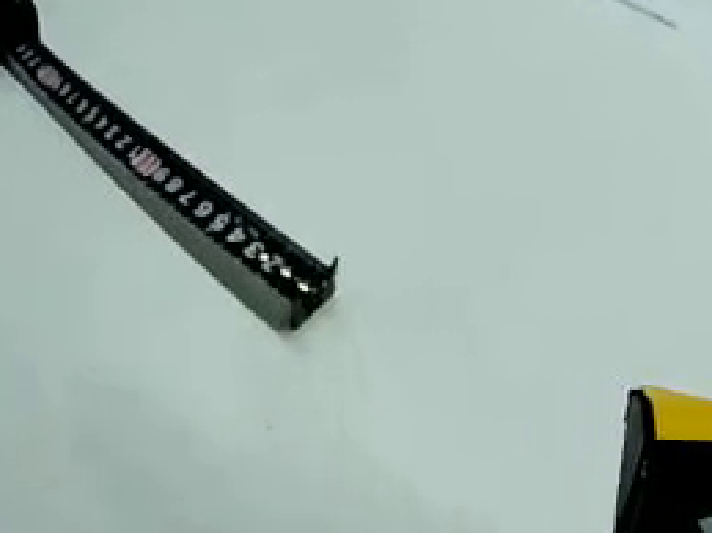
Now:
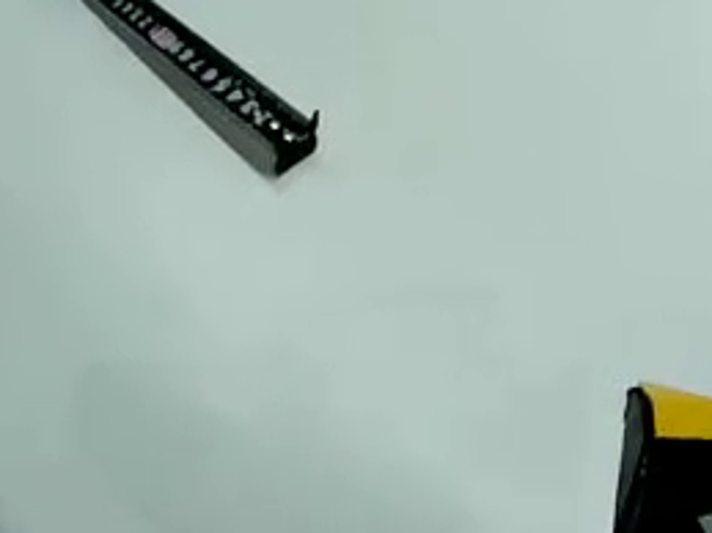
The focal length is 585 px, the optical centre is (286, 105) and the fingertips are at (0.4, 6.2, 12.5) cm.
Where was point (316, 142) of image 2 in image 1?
[333, 288]
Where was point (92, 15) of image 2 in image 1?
[61, 130]
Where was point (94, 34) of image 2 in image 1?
[65, 153]
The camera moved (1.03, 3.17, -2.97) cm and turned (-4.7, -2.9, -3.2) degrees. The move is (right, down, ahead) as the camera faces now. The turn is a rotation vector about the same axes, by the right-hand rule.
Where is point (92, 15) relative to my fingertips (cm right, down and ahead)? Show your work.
Same point in image 1: (61, 130)
Lens distortion: too large to triangulate
Estimated depth ≈ 31.6 cm
Right of the camera ≈ -11.1 cm
Down from the camera ≈ -5.1 cm
Offset = (right, down, depth) - fingertips = (-11.1, -5.1, 31.6) - (0.4, 6.2, 12.5) = (-11.5, -11.3, 19.1) cm
Between the fingers? no
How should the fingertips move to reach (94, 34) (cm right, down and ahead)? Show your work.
Same point in image 1: (65, 153)
Lens distortion: too large to triangulate
Estimated depth ≈ 30.3 cm
Right of the camera ≈ -10.4 cm
Down from the camera ≈ -3.8 cm
Offset = (right, down, depth) - fingertips = (-10.4, -3.8, 30.3) - (0.4, 6.2, 12.5) = (-10.8, -10.0, 17.8) cm
Between the fingers? no
